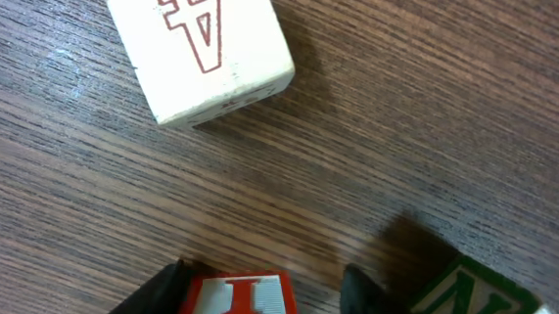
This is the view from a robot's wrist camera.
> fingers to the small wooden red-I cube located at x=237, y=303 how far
14 millimetres.
